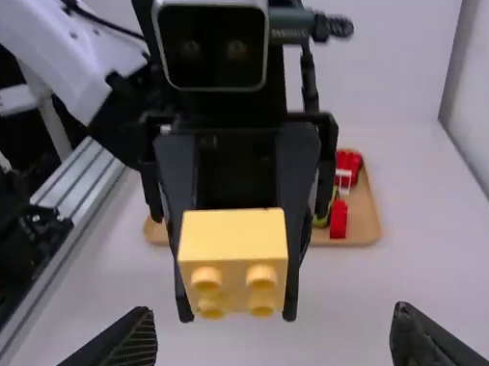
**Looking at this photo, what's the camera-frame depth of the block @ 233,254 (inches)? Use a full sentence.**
Looking through the camera, the block @ 233,254 is about 4.3 in away.

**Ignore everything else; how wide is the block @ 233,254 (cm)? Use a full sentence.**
To fit around the block @ 233,254, the fingers should spread 3.1 cm.

